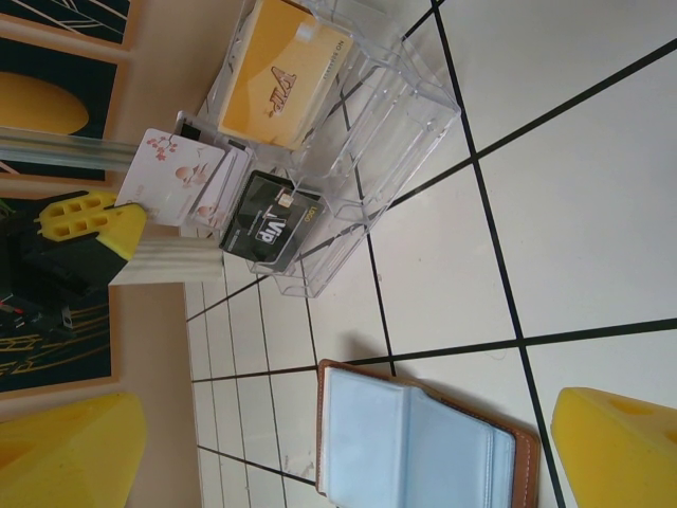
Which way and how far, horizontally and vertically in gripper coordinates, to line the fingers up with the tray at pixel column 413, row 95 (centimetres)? right: 4.3 and up: 4.8
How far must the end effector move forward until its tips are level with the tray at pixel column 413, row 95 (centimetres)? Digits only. 20.3
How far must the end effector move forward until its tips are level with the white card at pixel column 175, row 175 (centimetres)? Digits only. 22.8
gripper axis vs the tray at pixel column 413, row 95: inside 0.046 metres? no
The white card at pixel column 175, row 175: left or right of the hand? left
